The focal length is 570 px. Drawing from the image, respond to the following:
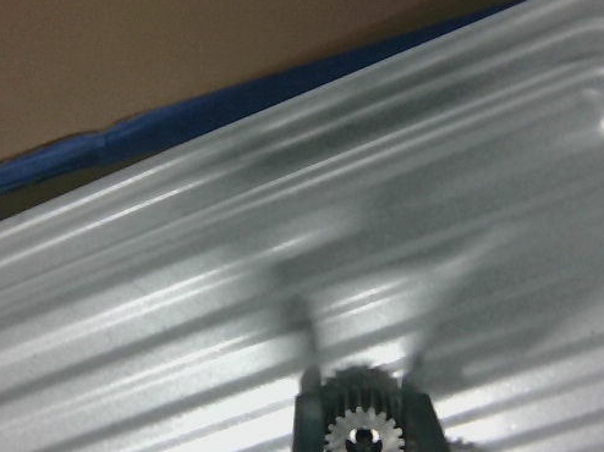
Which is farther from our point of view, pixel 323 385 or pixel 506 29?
pixel 323 385

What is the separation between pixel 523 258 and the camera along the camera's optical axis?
0.144m

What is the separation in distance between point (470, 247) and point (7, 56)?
0.131m

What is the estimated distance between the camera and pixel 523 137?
13.9 cm

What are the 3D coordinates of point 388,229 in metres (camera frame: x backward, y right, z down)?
(-0.146, 0.022, 0.001)

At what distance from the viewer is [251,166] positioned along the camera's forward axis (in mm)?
147

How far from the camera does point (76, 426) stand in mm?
166

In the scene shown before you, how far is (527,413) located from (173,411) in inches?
3.84

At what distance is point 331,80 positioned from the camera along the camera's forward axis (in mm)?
144

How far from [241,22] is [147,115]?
0.034 metres

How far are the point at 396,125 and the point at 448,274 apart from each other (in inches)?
1.60

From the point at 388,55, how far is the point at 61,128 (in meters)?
0.088

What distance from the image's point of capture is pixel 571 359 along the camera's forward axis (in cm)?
14.6

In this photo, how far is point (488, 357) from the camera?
0.149 metres

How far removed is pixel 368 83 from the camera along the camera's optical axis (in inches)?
5.40

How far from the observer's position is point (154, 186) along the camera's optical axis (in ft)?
0.489

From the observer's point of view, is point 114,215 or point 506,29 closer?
point 506,29

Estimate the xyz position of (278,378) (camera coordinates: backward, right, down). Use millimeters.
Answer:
(-157, -7, 42)

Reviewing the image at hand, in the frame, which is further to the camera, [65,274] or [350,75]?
[65,274]

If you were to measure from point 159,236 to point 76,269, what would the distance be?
0.084 ft

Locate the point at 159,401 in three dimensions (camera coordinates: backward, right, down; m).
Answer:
(-0.162, -0.040, 0.050)
